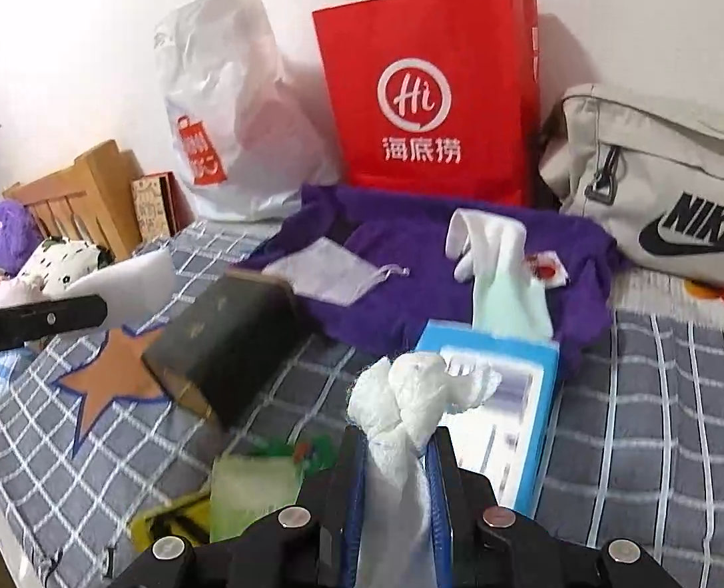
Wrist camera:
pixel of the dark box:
x=222, y=341
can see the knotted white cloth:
1
